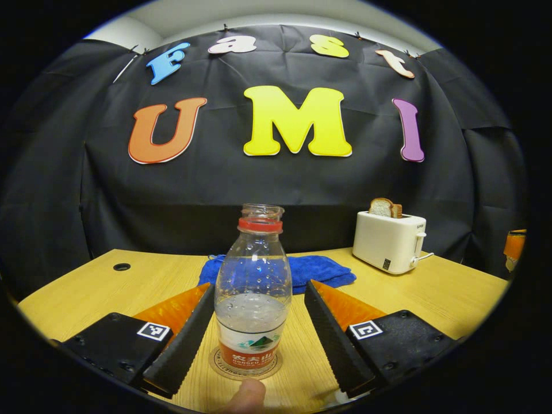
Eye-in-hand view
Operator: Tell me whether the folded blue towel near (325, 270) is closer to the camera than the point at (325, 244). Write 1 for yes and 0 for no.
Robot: 1
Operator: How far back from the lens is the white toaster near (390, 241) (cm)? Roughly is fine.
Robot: 37 cm
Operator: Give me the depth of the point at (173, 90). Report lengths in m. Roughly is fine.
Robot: 0.47 m
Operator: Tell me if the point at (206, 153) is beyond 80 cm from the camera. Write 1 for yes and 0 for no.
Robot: 0
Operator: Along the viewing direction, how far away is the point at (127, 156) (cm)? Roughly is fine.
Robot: 45 cm
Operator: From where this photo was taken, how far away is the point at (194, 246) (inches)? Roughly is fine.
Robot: 20 in
